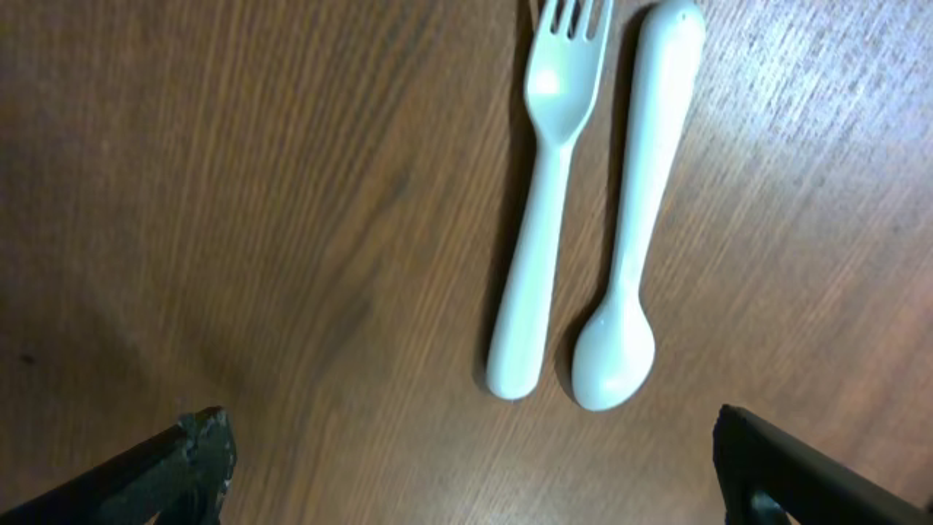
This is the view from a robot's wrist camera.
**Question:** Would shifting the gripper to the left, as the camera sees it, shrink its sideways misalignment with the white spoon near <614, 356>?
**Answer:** no

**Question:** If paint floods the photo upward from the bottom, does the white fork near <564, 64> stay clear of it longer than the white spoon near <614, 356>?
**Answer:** yes

